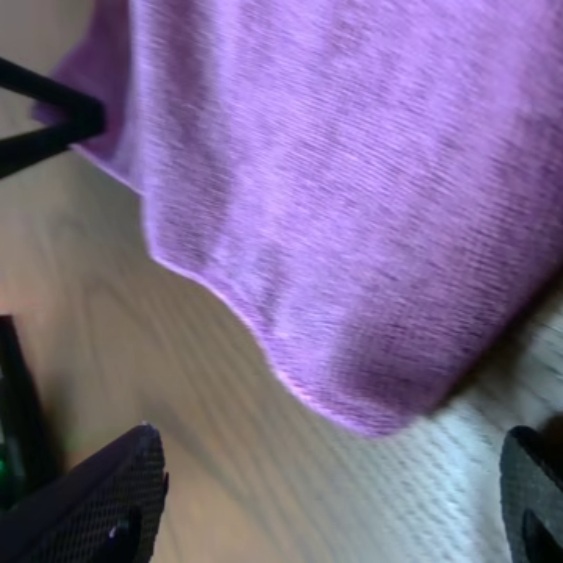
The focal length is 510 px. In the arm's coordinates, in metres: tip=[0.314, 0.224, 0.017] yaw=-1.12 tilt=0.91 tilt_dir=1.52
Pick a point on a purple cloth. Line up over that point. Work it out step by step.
Purple cloth: at (371, 150)
Spot straight below the gripper: (405, 437)
Gap right in the picture ≈ -0.014 m
Gap up in the picture ≈ 0.065 m
Picture right, in the arm's axes = (cos(yaw), sin(yaw)) = (cos(-1.12), sin(-1.12)) = (0.436, -0.900)
Picture up, in the arm's axes = (-sin(yaw), cos(yaw)) = (0.900, 0.436)
Move = gap right × picture right + gap up × picture up = -0.014 × (0.436, -0.900) + 0.065 × (0.900, 0.436) = (0.052, 0.041) m
Target = tip + move = (0.314, 0.224) + (0.052, 0.041) = (0.366, 0.265) m
Length of the move = √(0.052² + 0.041²) = 0.066 m
Lined up before the move (within 0.02 m)? 0.066 ≥ 0.02, so no
